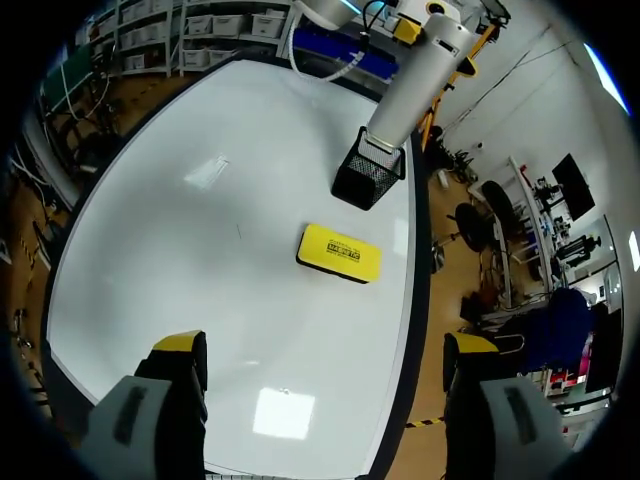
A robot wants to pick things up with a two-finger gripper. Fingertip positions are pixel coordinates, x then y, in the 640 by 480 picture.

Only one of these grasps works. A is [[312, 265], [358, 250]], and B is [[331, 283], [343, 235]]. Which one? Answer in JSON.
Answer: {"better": "B", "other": "too_narrow"}

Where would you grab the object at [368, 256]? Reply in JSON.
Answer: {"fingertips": [[336, 289], [340, 230]]}

